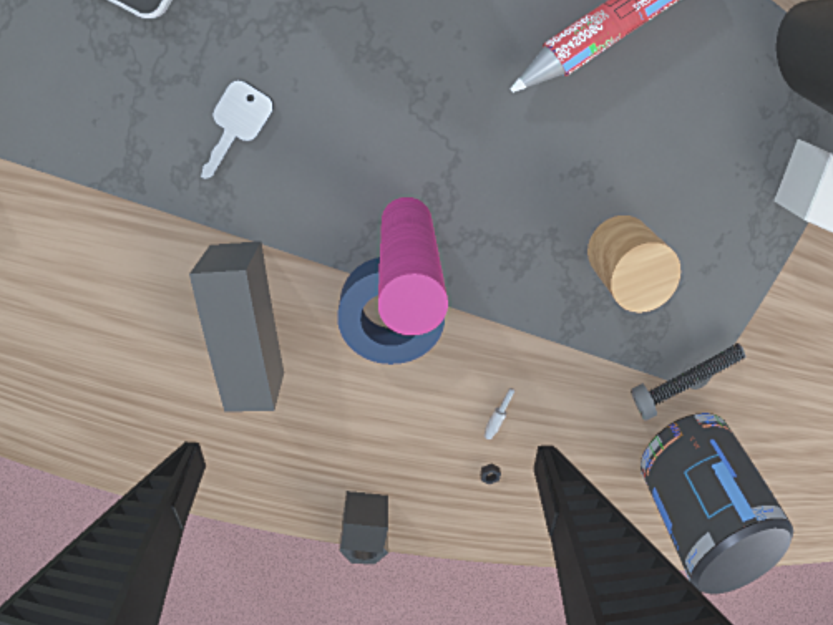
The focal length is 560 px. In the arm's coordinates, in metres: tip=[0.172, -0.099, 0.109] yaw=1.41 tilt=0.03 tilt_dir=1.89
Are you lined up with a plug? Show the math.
Plug: at (498, 416)
Spot straight below the gripper: (377, 226)
Offset right in the image ≈ 0.071 m
Offset up in the image ≈ -0.122 m
Image right, in the arm's axes = (cos(yaw), sin(yaw)) = (cos(1.41), sin(1.41)) = (0.160, 0.987)
Image up, in the arm's axes = (-sin(yaw), cos(yaw)) = (-0.987, 0.160)
Move = offset right × image right + offset up × image up = 0.071 × (0.160, 0.987) + (-0.122) × (-0.987, 0.160) = (0.132, 0.051) m
New position = tip + move = (0.172, -0.099) + (0.132, 0.051) = (0.304, -0.048) m
Length of the move = √(0.132² + 0.051²) = 0.142 m
Lined up (within 0.02 m)? 0.142 ≥ 0.02, so no
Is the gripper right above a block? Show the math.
Block: at (239, 325)
Spot straight below the gripper: (377, 226)
Offset right in the image ≈ -0.068 m
Offset up in the image ≈ -0.036 m
Image right, in the arm's axes = (cos(yaw), sin(yaw)) = (cos(1.41), sin(1.41)) = (0.160, 0.987)
Image up, in the arm's axes = (-sin(yaw), cos(yaw)) = (-0.987, 0.160)
Move = offset right × image right + offset up × image up = -0.068 × (0.160, 0.987) + (-0.036) × (-0.987, 0.160) = (0.025, -0.073) m
New position = tip + move = (0.172, -0.099) + (0.025, -0.073) = (0.197, -0.172) m
Length of the move = √(0.025² + (-0.073)²) = 0.077 m
Lined up (within 0.02 m)? 0.077 ≥ 0.02, so no
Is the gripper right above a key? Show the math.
Key: at (238, 118)
Spot straight below the gripper: (377, 226)
Offset right in the image ≈ -0.065 m
Offset up in the image ≈ 0.060 m
Image right, in the arm's axes = (cos(yaw), sin(yaw)) = (cos(1.41), sin(1.41)) = (0.160, 0.987)
Image up, in the arm's axes = (-sin(yaw), cos(yaw)) = (-0.987, 0.160)
Move = offset right × image right + offset up × image up = -0.065 × (0.160, 0.987) + 0.060 × (-0.987, 0.160) = (-0.070, -0.055) m
New position = tip + move = (0.172, -0.099) + (-0.070, -0.055) = (0.102, -0.154) m
Length of the move = √((-0.070)² + (-0.055)²) = 0.089 m
Lined up (within 0.02 m)? 0.089 ≥ 0.02, so no
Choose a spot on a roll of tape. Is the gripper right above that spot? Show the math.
Roll of tape: at (370, 332)
Spot straight below the gripper: (377, 226)
Offset right in the image ≈ -0.004 m
Offset up in the image ≈ -0.055 m
Image right, in the arm's axes = (cos(yaw), sin(yaw)) = (cos(1.41), sin(1.41)) = (0.160, 0.987)
Image up, in the arm's axes = (-sin(yaw), cos(yaw)) = (-0.987, 0.160)
Move = offset right × image right + offset up × image up = -0.004 × (0.160, 0.987) + (-0.055) × (-0.987, 0.160) = (0.054, -0.013) m
New position = tip + move = (0.172, -0.099) + (0.054, -0.013) = (0.226, -0.112) m
Length of the move = √(0.054² + (-0.013)²) = 0.056 m
Lined up (within 0.02 m)? 0.056 ≥ 0.02, so no
